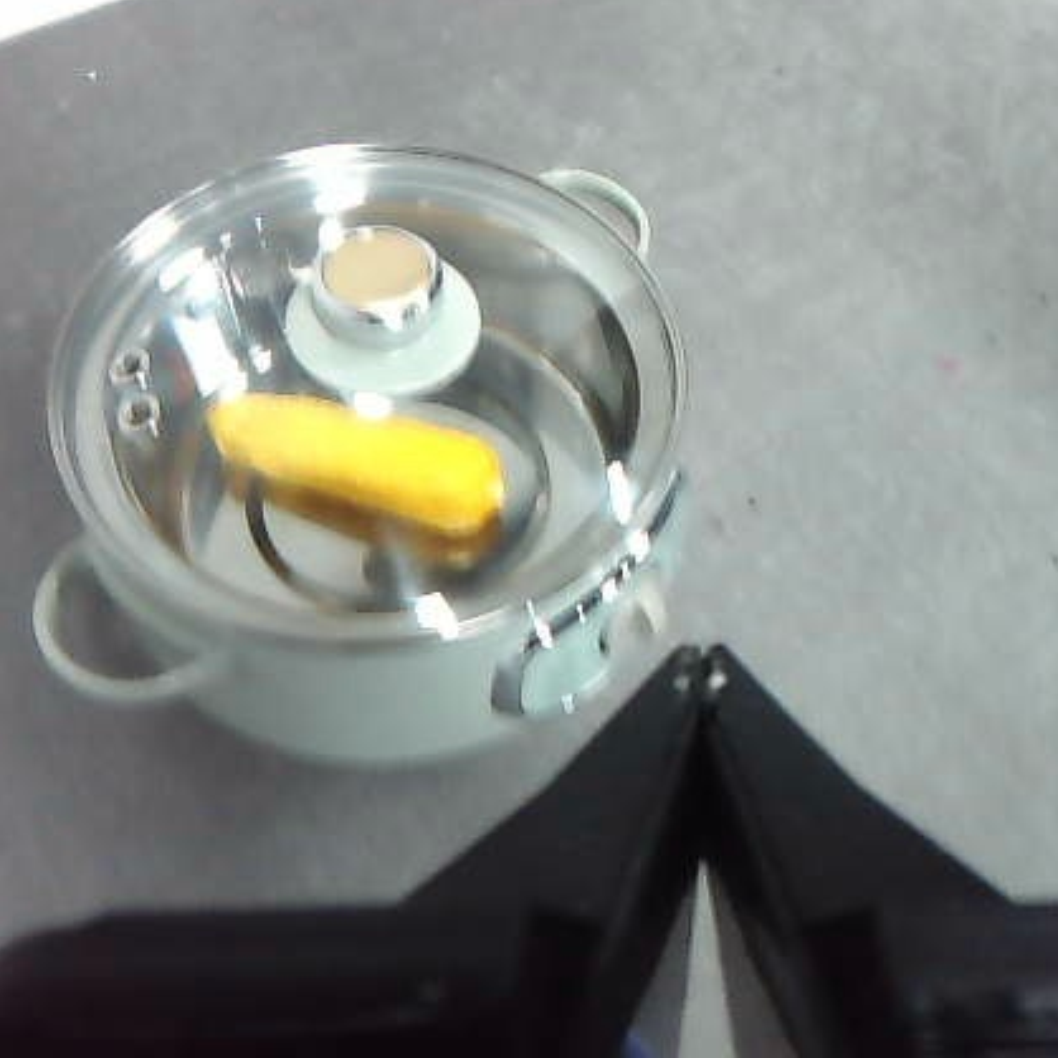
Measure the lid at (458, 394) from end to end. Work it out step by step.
Physical size ≈ 24.3 cm
Endpoints: (51, 394), (682, 394)
Size in pixels = 682 - 51 = 631 px
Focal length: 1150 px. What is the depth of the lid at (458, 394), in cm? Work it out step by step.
Distance from the camera = focal length · physical size / size in pixels = 1150 · 24.3 / 631 = 44.3 cm
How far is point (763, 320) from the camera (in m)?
0.68
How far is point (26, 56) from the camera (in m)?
0.71
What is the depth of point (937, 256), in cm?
72.7
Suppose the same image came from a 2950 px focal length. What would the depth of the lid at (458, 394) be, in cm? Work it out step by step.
Distance from the camera = focal length · physical size / size in pixels = 2950 · 24.3 / 631 = 113.6 cm
